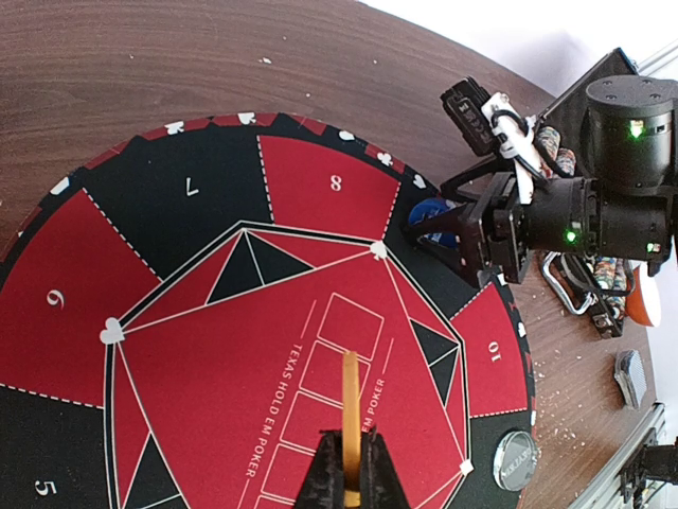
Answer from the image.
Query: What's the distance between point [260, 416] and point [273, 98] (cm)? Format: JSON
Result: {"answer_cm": 25.5}
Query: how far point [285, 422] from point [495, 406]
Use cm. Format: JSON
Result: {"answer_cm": 19.8}
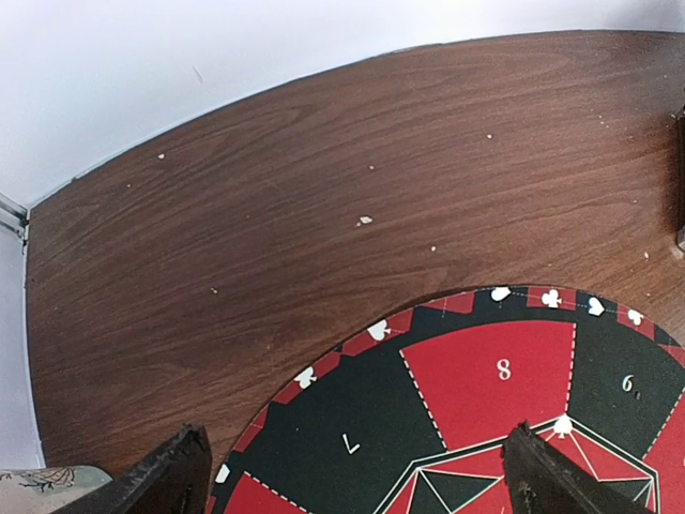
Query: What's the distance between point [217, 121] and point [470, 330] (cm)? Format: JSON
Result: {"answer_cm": 29.4}
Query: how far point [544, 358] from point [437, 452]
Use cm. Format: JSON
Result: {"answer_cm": 10.0}
